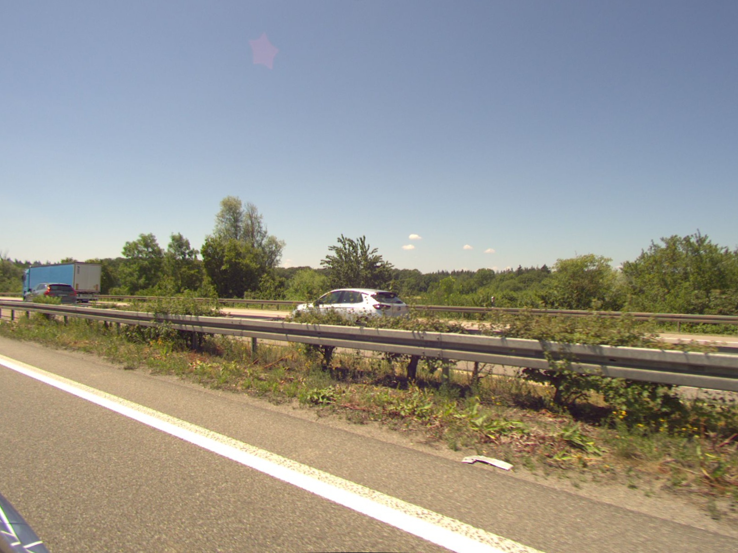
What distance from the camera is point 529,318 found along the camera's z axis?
207 inches

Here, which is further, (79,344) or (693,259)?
(693,259)

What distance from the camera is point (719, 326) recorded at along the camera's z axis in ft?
69.2

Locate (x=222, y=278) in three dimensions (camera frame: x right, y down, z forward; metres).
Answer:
(-15.10, 0.15, 46.86)

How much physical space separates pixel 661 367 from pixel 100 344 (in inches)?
467

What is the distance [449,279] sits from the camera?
107 ft

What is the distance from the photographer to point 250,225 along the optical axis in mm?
52066

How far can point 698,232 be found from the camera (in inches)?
922

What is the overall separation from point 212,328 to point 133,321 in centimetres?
321

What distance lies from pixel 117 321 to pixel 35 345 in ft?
8.39

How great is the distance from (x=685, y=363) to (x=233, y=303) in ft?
123

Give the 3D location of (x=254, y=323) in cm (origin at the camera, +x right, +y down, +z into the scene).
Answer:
(-226, 90, 898)

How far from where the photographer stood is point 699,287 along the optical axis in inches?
887

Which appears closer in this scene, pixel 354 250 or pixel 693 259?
pixel 693 259

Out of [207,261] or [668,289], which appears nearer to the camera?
[668,289]

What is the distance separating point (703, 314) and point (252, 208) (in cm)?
4235

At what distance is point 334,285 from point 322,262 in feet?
9.01

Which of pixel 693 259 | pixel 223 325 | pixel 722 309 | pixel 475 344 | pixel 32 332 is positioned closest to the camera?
pixel 475 344

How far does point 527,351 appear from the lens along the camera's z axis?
4971mm

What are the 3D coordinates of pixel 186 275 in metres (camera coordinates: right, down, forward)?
(-20.25, -0.11, 50.41)

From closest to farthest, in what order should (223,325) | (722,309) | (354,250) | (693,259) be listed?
1. (223,325)
2. (722,309)
3. (693,259)
4. (354,250)

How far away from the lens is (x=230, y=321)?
9433mm

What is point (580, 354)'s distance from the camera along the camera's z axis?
15.1 feet
